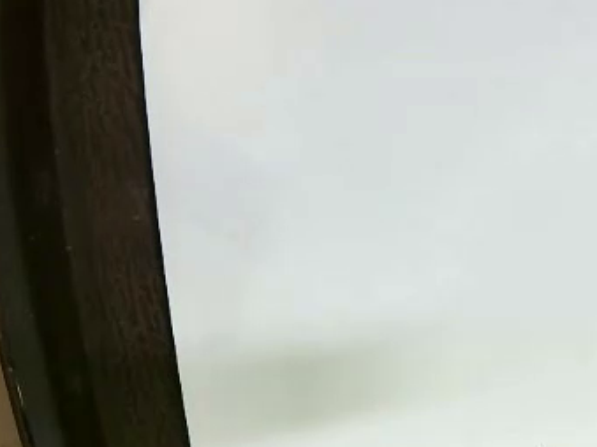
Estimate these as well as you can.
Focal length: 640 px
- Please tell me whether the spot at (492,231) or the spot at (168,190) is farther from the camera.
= spot at (492,231)
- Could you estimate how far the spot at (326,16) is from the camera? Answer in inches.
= 6.9
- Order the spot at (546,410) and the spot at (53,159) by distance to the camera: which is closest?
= spot at (53,159)
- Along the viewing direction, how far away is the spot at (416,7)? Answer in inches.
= 7.2
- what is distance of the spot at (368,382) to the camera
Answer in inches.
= 7.8
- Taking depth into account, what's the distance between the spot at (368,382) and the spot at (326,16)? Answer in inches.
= 4.4
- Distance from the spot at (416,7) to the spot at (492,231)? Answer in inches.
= 3.0
